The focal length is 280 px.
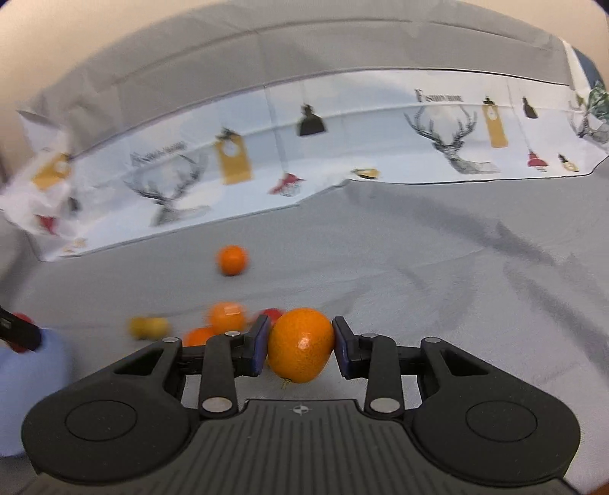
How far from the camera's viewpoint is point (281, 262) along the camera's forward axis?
0.343m

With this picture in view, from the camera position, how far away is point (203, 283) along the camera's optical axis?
336mm

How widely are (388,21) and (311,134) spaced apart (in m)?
0.323

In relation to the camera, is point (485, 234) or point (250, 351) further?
point (485, 234)

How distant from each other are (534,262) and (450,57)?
1.655 ft

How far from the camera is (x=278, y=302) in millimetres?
290

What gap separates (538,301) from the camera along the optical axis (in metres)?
0.217

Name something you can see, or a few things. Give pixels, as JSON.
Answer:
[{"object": "blue plate", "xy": [34, 373]}]

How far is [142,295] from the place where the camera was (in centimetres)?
33.2

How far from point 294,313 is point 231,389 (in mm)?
68

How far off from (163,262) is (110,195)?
319 mm

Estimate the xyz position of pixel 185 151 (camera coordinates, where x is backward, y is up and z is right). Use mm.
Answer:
(-526, 213, -241)

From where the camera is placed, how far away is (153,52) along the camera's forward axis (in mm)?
428

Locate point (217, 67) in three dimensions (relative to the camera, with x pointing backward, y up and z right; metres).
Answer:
(-0.460, 0.373, -0.169)

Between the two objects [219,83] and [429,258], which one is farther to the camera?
[219,83]

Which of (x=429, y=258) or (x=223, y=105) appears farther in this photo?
(x=223, y=105)

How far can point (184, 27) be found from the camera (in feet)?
1.361

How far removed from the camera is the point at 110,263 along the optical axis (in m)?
0.407
